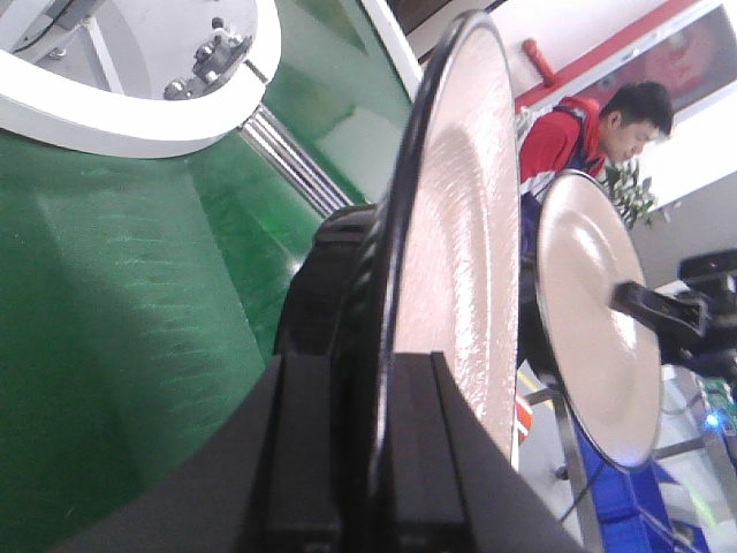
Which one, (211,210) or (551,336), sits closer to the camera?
(551,336)

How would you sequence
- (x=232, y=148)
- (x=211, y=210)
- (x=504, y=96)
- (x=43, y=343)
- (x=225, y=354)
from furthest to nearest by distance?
1. (x=232, y=148)
2. (x=211, y=210)
3. (x=225, y=354)
4. (x=43, y=343)
5. (x=504, y=96)

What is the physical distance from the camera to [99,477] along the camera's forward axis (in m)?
0.35

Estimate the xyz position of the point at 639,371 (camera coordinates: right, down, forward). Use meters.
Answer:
(0.222, 0.095, 0.451)

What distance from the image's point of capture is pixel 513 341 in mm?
275

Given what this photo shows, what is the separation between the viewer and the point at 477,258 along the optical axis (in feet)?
0.81

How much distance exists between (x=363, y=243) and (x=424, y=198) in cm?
8.9

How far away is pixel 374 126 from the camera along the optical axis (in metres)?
1.00

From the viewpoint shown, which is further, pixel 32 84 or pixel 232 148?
pixel 232 148

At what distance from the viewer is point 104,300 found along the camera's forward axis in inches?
16.18

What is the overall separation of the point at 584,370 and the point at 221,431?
0.36m

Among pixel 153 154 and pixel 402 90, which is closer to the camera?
pixel 153 154

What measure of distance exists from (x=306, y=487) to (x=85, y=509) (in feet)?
1.05

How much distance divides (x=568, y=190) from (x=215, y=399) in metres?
0.32

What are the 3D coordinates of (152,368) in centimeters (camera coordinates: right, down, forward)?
(-15.0, 8.5, 41.7)

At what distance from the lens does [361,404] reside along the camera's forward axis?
93 mm

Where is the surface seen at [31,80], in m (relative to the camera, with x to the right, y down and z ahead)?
(-0.227, -0.119, 0.398)

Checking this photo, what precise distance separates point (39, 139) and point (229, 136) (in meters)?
0.24

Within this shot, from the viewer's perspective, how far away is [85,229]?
1.392 ft

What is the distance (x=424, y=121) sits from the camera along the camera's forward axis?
0.12m

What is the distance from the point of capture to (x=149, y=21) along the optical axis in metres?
0.83

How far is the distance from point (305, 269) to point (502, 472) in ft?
0.35

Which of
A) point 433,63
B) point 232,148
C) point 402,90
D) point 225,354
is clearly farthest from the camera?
point 402,90
